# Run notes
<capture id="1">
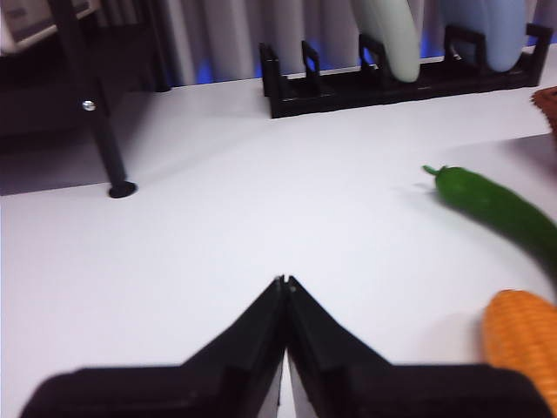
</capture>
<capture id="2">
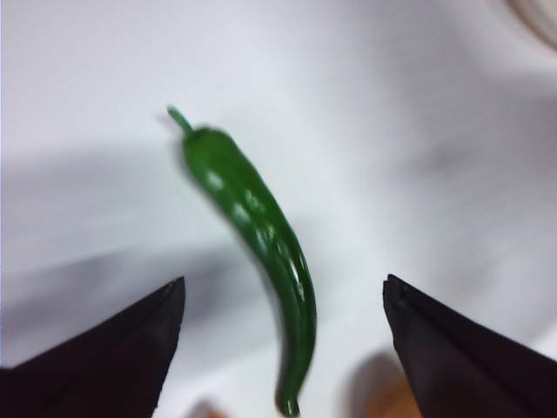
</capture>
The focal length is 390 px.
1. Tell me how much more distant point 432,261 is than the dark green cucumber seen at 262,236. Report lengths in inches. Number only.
2.6
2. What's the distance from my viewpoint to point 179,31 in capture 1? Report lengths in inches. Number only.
26.5
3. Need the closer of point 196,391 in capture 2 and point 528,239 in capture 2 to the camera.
point 196,391 in capture 2
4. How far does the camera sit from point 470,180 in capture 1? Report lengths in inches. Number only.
12.7
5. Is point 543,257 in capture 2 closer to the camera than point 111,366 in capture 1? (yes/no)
No.
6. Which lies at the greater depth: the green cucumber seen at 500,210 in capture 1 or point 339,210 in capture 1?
point 339,210 in capture 1
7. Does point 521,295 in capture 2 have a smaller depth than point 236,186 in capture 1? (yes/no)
Yes.
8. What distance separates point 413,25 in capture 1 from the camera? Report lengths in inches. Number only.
19.7
